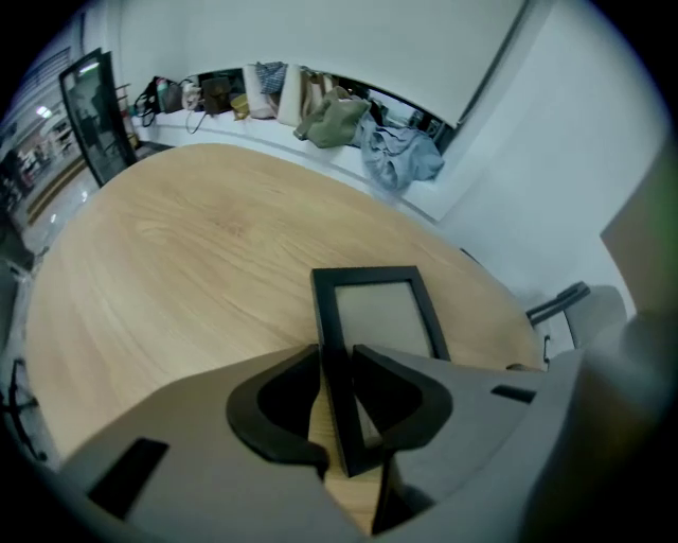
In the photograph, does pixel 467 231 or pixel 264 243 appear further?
pixel 467 231

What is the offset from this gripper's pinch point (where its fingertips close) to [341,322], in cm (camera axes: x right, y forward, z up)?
(-0.6, 0.9, 1.2)

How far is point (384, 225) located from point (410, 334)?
141mm

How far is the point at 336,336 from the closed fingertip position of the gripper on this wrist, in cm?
1.1

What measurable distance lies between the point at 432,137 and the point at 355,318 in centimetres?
90.0

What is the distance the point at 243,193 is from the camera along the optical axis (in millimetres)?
168

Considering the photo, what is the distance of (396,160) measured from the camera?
46.1 centimetres

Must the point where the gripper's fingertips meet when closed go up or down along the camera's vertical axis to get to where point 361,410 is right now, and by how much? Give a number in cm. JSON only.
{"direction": "down", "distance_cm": 5.4}

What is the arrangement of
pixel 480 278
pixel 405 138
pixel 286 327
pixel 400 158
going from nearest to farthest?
pixel 286 327, pixel 480 278, pixel 400 158, pixel 405 138

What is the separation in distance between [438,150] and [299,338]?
933 mm

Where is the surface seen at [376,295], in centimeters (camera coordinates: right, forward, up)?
(3.2, 13.3, -2.3)

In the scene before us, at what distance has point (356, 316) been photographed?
12.3 centimetres

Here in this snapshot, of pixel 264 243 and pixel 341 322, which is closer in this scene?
pixel 341 322

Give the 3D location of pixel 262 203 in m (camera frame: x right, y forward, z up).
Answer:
(-0.088, 0.168, 0.076)

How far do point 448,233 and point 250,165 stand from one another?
29.80 inches

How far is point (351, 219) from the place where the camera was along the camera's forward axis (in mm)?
194

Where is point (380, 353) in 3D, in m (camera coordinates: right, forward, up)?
(0.025, 0.086, -0.050)

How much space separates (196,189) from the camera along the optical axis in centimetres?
15.2

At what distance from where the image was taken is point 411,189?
550 millimetres

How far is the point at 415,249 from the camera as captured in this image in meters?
0.20

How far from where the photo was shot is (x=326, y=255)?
15.6 cm

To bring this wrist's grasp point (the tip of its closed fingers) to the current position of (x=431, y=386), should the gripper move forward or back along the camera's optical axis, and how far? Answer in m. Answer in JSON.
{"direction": "back", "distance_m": 0.062}

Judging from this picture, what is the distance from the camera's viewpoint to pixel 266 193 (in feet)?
0.58

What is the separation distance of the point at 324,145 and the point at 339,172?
0.15 meters

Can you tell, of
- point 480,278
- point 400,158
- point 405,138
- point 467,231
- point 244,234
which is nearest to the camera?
point 244,234

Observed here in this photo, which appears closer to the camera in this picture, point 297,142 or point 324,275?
point 324,275

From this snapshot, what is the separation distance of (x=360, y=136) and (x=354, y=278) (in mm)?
611
